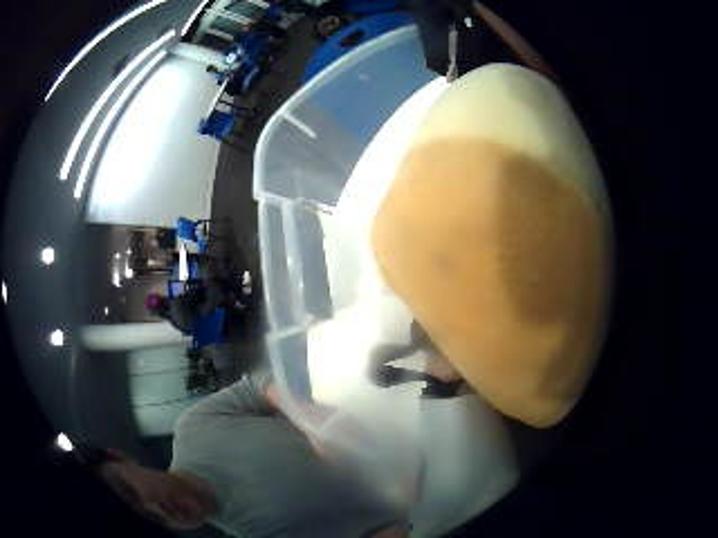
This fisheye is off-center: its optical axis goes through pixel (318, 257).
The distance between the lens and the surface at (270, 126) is 13.6 cm.
